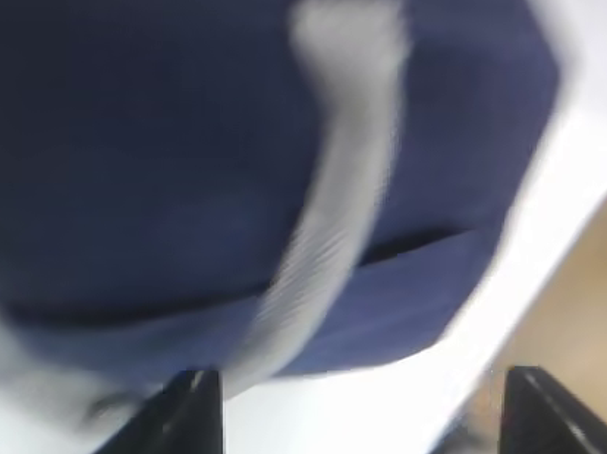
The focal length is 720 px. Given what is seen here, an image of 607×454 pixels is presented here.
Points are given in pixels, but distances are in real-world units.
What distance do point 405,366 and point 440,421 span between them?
34 mm

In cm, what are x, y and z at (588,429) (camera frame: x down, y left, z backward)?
(2.7, -3.7, -9.2)

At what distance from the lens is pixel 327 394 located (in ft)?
1.164

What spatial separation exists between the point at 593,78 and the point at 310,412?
0.277m

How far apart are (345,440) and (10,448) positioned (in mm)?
148

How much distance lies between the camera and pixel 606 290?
1.363m

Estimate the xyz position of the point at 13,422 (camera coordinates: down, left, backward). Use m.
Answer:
(0.080, 0.118, -0.306)

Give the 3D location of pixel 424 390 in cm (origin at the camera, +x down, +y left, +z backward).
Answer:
(8.5, -6.3, -37.2)

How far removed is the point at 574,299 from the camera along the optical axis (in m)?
1.329

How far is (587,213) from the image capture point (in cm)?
42.8

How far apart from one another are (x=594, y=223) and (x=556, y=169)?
1046 millimetres

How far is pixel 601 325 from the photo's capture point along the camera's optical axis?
1342 millimetres

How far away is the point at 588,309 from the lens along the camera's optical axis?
133.7cm

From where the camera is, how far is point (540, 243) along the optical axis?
41.4 cm

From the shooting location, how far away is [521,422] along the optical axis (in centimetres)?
10.5

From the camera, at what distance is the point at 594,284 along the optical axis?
53.34 inches
